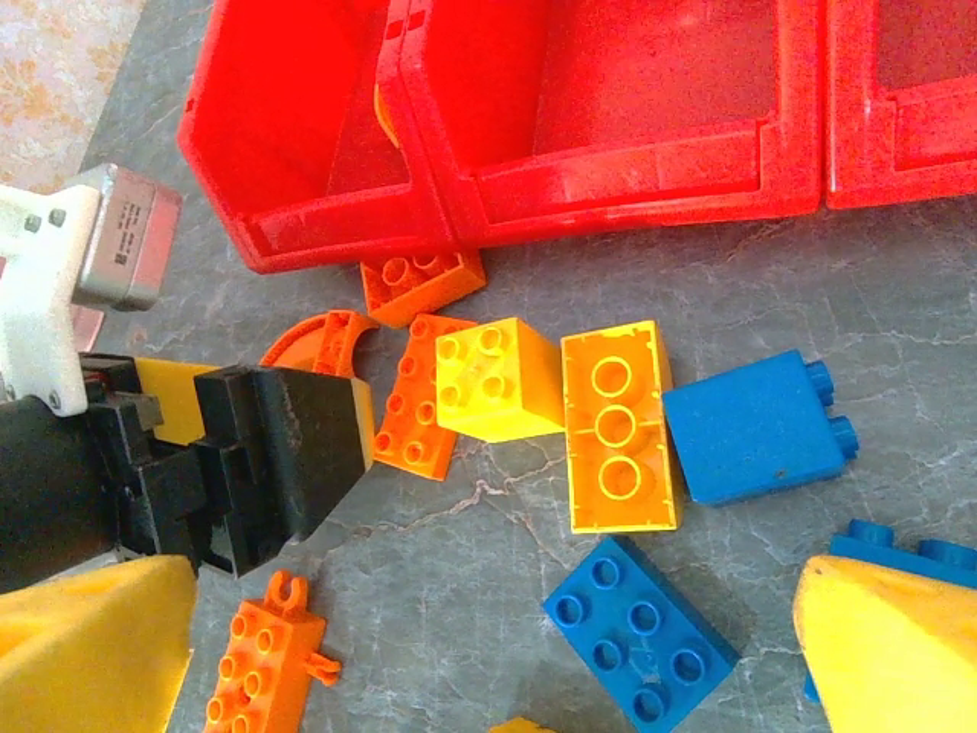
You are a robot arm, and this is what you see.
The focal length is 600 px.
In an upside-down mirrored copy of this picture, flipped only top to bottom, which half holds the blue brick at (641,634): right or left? Right.
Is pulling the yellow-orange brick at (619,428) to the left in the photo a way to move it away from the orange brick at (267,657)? No.
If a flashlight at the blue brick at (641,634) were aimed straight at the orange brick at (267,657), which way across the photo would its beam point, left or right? Left.
